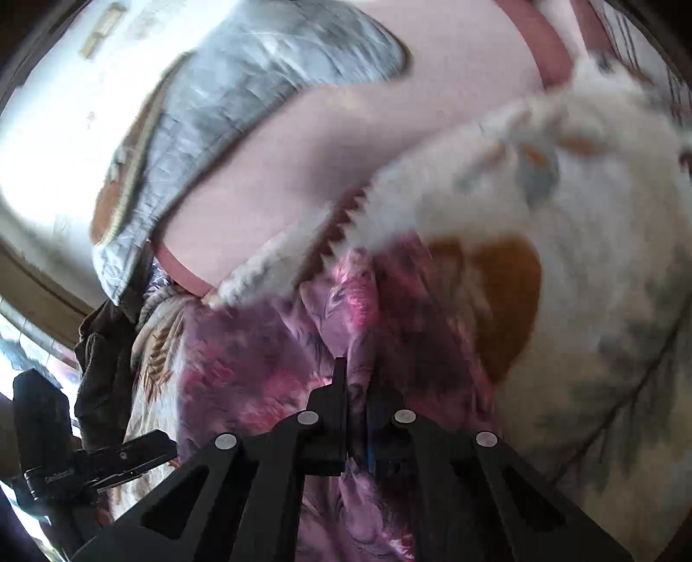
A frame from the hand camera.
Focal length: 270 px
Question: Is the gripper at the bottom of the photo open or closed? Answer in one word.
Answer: Closed

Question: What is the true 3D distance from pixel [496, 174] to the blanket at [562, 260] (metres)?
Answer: approx 0.093 m

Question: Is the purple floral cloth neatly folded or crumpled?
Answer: The purple floral cloth is crumpled.

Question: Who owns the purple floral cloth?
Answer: Can't tell from the photo.

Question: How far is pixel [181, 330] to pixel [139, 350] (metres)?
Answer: Estimated: 0.183 m.

